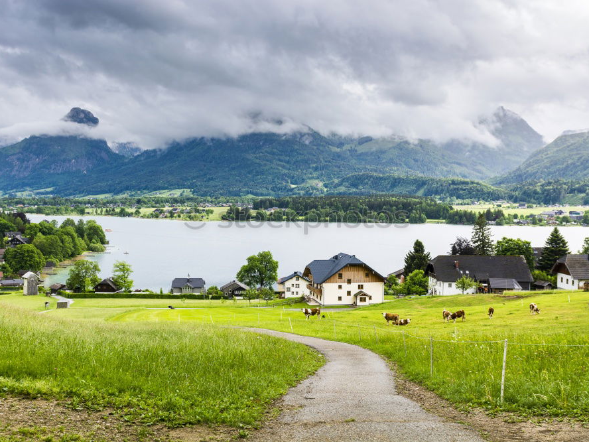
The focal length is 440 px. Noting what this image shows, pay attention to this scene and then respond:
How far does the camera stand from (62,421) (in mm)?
8158

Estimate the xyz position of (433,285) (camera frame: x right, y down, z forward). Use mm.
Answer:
(23831, 11146, 75819)

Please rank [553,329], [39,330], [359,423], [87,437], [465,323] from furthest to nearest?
[465,323] > [553,329] > [39,330] > [359,423] > [87,437]

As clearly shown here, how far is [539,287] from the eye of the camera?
75.0m

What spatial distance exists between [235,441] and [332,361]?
986 centimetres

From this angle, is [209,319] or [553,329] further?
[209,319]

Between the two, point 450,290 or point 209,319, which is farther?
point 450,290

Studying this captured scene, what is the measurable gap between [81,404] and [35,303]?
6789cm

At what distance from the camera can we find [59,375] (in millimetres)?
9983

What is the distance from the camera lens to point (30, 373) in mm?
9837

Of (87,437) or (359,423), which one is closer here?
(87,437)

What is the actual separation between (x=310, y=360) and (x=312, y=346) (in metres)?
4.88

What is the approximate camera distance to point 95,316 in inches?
1954

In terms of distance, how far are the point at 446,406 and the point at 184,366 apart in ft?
22.6

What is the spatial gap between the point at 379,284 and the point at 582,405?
59.5 m

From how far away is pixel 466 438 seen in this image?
843 centimetres

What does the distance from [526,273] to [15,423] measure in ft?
256

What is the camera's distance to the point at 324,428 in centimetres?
903

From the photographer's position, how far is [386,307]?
5510 centimetres

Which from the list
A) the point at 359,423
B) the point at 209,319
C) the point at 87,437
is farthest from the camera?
the point at 209,319

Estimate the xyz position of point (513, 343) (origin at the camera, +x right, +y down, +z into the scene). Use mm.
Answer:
(6550, 3677, 13240)

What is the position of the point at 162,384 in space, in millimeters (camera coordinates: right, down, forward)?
(-3154, 3907, 10574)

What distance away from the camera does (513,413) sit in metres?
9.72
